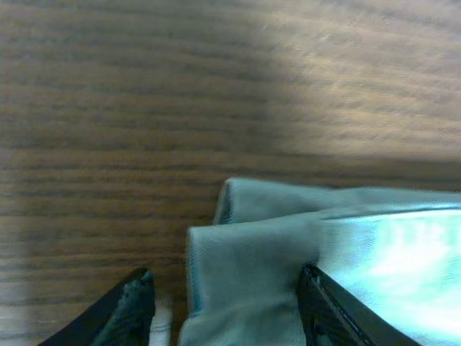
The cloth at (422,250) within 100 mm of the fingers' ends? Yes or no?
Yes

